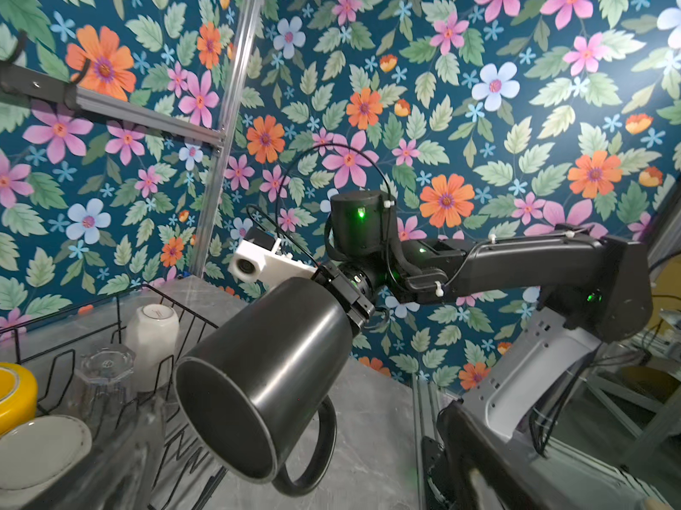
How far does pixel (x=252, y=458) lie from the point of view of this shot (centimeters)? approximately 15.0 centimeters
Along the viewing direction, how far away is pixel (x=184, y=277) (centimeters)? approximately 80.7 centimeters
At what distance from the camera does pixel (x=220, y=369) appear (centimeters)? approximately 14.0 centimeters
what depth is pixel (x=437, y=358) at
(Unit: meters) approximately 0.803 meters
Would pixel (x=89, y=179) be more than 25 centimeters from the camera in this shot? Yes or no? yes
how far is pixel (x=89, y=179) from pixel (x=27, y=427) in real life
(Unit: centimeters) approximately 42.0 centimeters
